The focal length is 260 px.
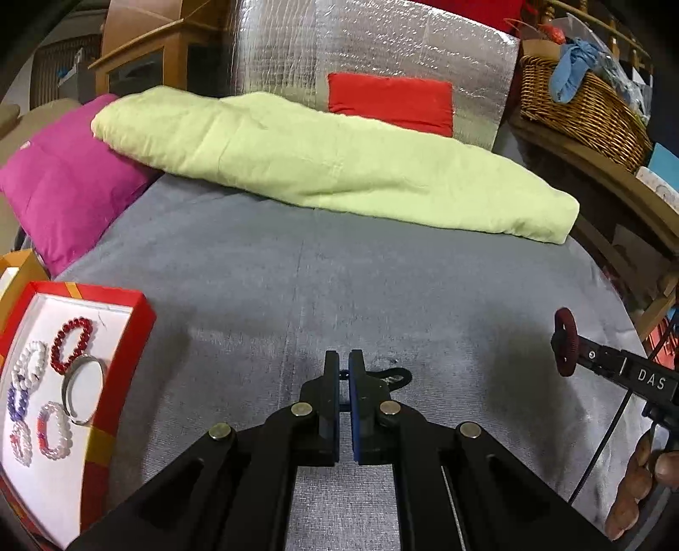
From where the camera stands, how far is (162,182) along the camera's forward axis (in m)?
0.329

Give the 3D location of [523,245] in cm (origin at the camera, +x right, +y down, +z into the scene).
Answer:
(30.8, -7.6, 35.2)

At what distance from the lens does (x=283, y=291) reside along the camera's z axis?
0.753ft

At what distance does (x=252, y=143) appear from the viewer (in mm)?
282

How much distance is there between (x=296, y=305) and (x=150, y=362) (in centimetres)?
13.4

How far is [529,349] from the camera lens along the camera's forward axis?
202mm

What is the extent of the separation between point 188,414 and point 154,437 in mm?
33

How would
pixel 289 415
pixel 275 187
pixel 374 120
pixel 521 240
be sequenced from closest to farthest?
pixel 289 415 < pixel 275 187 < pixel 521 240 < pixel 374 120

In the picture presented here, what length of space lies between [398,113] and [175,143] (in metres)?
0.654

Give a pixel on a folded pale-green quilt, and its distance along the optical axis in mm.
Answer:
(331, 165), 307 mm

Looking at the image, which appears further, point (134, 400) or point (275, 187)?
point (275, 187)

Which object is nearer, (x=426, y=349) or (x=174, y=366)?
(x=174, y=366)

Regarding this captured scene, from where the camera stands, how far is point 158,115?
0.236 metres

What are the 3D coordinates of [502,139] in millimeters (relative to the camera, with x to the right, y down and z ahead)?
(646, -597, 749)

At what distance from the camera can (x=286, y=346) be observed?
0.630 ft

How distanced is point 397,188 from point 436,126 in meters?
0.534

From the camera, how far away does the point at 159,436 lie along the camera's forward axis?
4.84 inches

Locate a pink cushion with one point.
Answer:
[63,182]

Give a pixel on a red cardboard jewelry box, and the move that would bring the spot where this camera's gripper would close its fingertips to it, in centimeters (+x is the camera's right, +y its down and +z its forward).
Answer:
(141, 316), offset (-15.7, -1.4, 3.3)

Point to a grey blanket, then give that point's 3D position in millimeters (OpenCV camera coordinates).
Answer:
(339, 276), at (1, -14, 251)

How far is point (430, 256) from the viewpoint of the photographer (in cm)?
29.0
